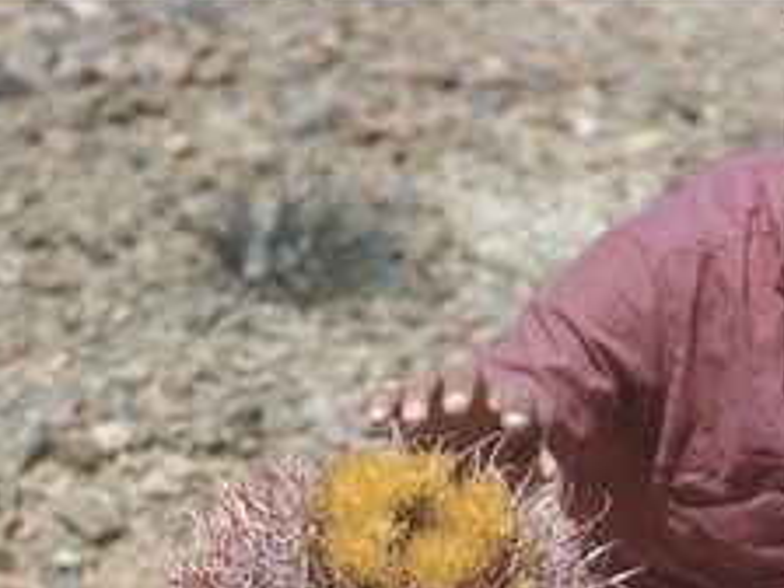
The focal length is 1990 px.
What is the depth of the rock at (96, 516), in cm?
399.8
